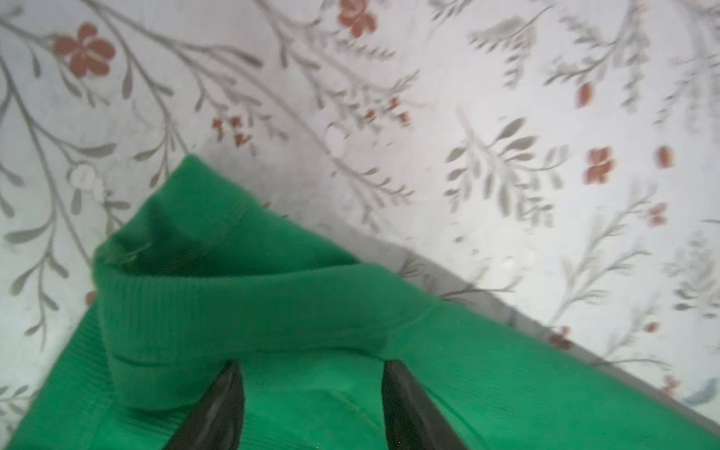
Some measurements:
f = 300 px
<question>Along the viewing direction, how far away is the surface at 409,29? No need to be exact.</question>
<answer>About 11 centimeters</answer>
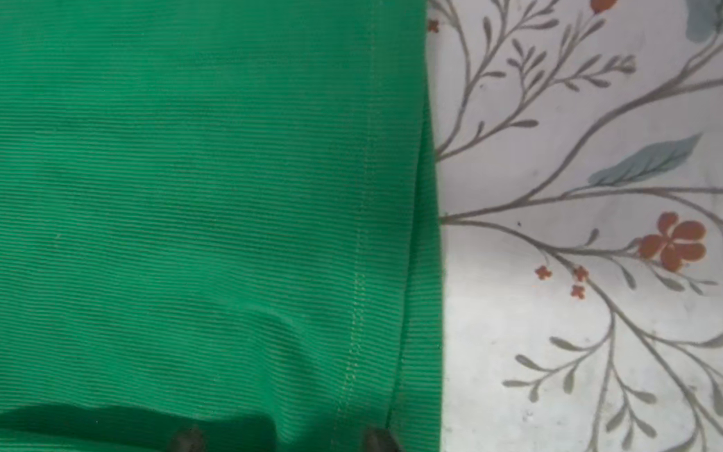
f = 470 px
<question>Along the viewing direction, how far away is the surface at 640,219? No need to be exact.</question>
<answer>About 15 centimeters</answer>
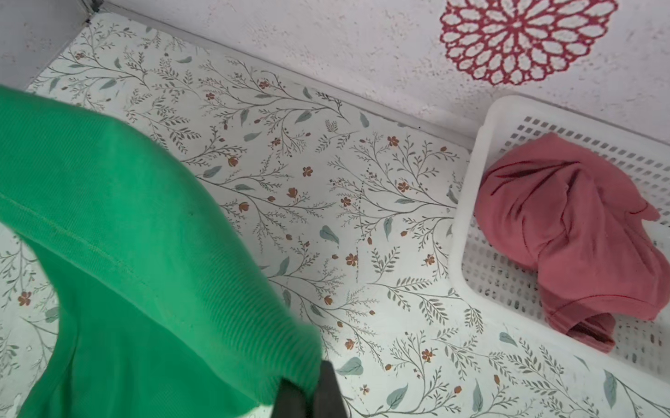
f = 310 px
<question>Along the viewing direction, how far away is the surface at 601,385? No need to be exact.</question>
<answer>About 41 centimeters</answer>
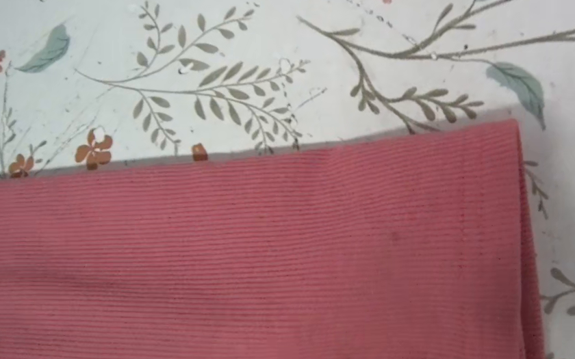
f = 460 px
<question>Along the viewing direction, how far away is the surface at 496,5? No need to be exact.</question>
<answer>About 15 centimeters</answer>
